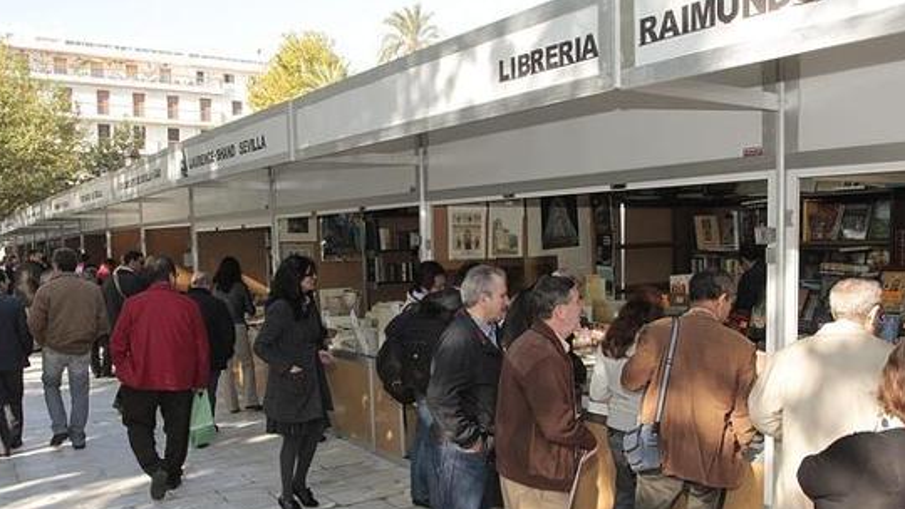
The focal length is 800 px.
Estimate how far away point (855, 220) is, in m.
5.238
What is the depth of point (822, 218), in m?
5.203
